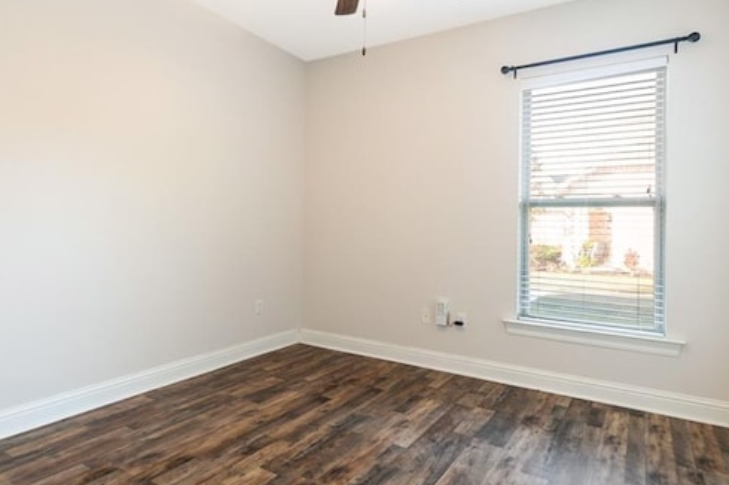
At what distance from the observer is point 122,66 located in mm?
2812

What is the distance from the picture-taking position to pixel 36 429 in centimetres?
242

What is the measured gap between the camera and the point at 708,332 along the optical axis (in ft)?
9.02

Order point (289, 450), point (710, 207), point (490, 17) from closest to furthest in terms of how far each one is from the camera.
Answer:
point (289, 450) < point (710, 207) < point (490, 17)

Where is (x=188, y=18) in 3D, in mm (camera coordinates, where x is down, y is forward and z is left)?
(-1604, 3194, 1265)

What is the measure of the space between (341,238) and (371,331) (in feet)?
2.88

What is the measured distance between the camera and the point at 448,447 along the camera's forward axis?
2.35 metres

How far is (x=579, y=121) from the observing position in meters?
3.12

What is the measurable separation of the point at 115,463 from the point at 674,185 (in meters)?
3.44

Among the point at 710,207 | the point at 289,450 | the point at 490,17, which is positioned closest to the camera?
the point at 289,450

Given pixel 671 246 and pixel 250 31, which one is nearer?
pixel 671 246

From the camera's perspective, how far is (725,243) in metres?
2.69

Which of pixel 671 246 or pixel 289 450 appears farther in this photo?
pixel 671 246

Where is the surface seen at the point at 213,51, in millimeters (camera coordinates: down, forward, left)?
(-1459, 3409, 1155)

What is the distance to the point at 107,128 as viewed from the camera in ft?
9.01

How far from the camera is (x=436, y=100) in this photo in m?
3.64

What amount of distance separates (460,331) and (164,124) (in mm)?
2659

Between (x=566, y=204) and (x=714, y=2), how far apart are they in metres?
1.41

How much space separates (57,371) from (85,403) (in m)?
0.28

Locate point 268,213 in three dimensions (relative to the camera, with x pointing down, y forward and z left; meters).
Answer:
(-0.26, 4.01, 0.86)

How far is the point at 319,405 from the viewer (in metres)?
2.86

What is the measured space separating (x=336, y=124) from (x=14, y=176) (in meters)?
2.54

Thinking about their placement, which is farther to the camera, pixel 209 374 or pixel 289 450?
pixel 209 374
